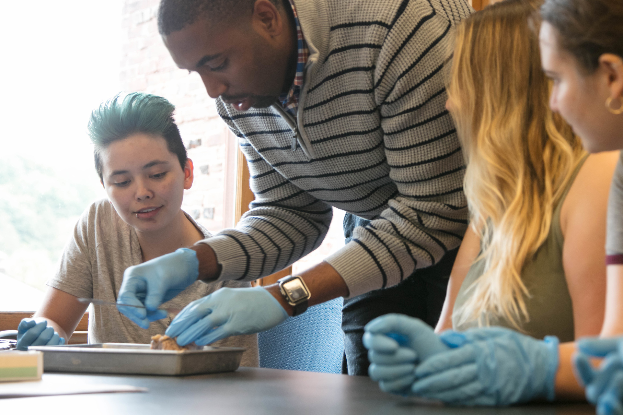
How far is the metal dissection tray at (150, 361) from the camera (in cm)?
117.9
